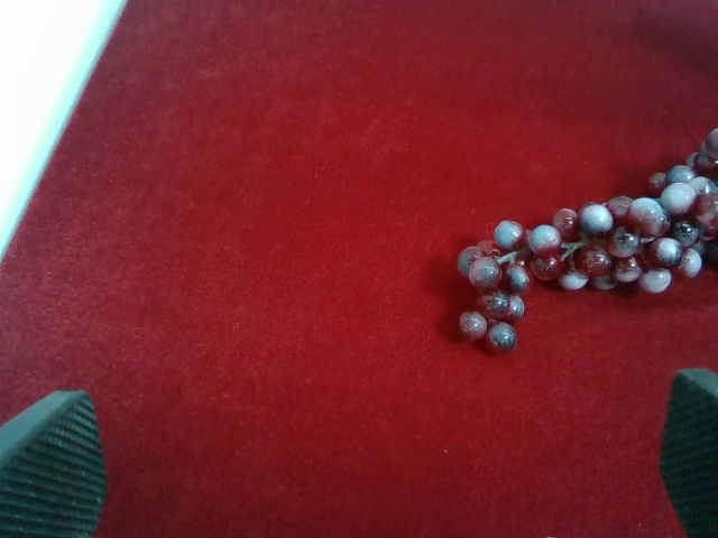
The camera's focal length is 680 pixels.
* **depth of the spot at pixel (x=404, y=432):** 37 centimetres
* **grapes pixel:** (x=595, y=259)
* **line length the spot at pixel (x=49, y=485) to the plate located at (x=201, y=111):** no plate visible
* **3D distance between the white strip located at (x=45, y=91) and the spot at pixel (x=640, y=221):** 41 centimetres
